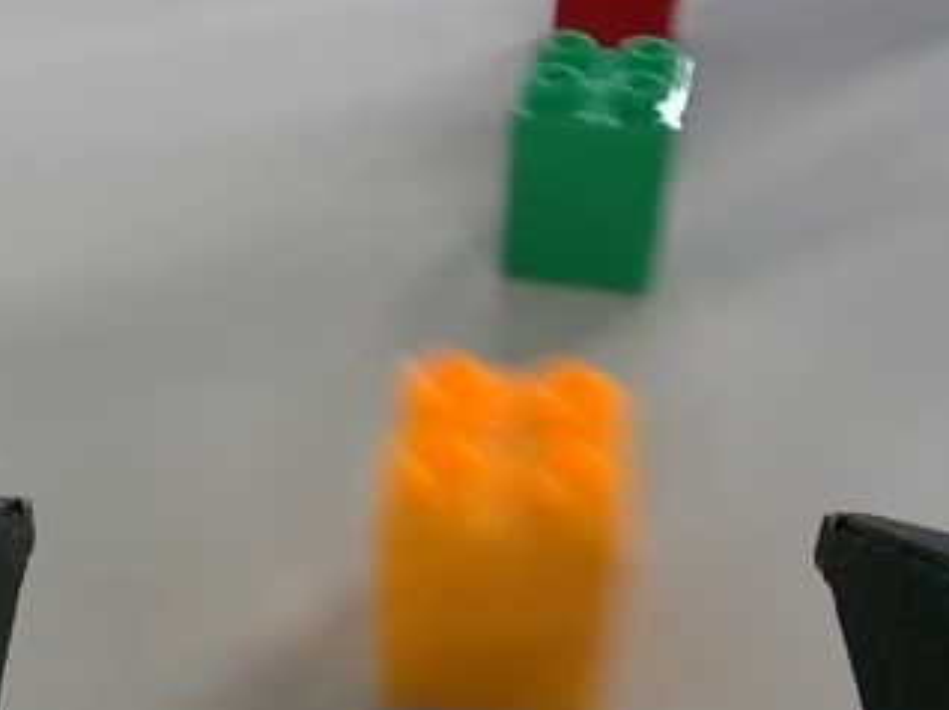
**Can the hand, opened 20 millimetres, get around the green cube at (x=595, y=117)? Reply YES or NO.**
NO

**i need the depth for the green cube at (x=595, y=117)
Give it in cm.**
The depth is 23.2 centimetres.

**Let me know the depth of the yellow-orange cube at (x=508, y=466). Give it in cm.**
15.1 centimetres from the camera.

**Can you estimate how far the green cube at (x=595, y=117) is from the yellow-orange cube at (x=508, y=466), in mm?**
It's about 110 millimetres.

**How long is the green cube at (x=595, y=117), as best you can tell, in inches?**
1.9 inches or so.

